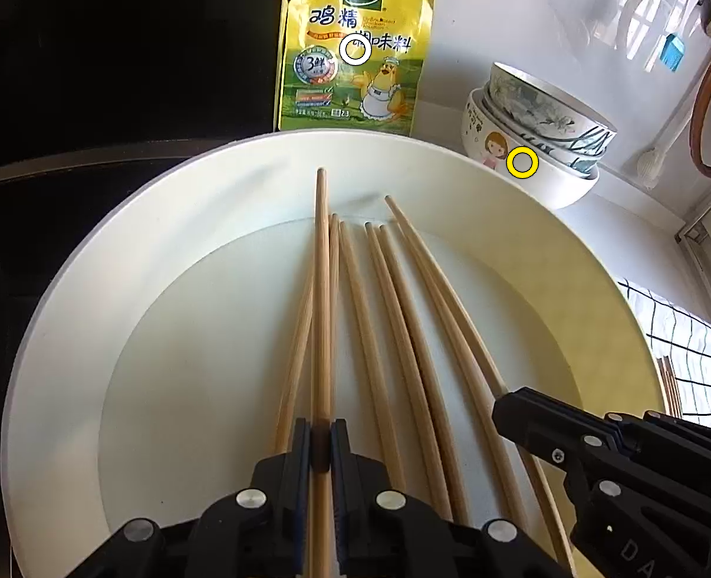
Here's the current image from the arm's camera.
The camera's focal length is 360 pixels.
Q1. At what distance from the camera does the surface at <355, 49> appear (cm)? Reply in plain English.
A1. The distance between the camera and the surface at <355, 49> comes out to 26.5 cm.

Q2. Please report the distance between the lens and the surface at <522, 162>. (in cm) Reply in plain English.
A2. Looking through the camera, the surface at <522, 162> is about 24.7 cm away.

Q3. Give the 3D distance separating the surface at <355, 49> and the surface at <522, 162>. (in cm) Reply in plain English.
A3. Measured point to point, the surface at <355, 49> and the surface at <522, 162> are 16.6 cm apart.

